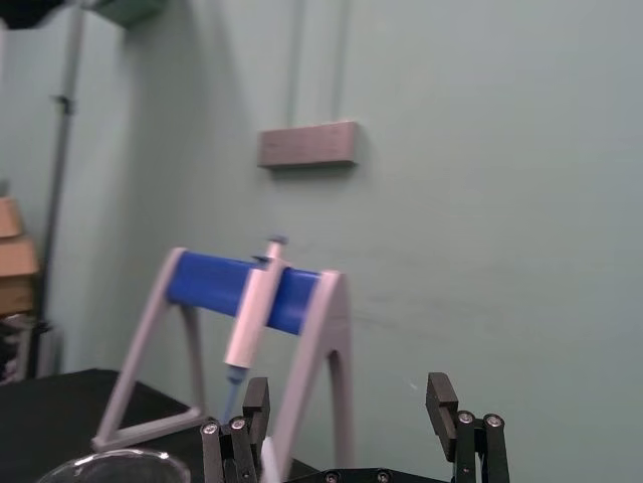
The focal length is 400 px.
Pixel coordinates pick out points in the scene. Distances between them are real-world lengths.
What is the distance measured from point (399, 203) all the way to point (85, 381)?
0.684 m

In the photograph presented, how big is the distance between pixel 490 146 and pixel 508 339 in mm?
338

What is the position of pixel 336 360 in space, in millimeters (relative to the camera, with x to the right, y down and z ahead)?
(11, 120, 422)

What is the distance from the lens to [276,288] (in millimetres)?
439

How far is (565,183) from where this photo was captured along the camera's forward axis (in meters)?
0.634

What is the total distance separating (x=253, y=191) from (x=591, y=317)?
2.506 ft

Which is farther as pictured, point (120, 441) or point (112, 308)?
point (112, 308)

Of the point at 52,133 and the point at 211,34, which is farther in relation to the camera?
the point at 52,133

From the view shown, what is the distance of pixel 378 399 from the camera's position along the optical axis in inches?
30.86

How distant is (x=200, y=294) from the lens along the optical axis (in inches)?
20.16

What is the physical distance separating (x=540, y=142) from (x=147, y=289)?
44.77 inches

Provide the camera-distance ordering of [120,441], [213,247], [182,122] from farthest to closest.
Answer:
[182,122] > [213,247] > [120,441]

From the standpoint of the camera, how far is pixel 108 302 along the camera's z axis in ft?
4.508

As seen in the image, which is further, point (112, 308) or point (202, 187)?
point (112, 308)

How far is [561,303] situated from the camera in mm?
626

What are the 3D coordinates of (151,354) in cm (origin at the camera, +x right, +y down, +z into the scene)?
(-53.7, 32.9, 121.4)

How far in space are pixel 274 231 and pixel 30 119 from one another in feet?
5.573

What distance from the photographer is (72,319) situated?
1.511 m

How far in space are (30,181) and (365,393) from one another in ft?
6.241

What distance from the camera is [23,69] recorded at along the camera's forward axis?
197.1cm

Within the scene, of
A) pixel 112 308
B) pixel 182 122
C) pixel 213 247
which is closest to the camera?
pixel 213 247

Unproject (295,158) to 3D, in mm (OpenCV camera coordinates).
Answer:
(-67, -203, 898)

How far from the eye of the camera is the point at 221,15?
3.732ft
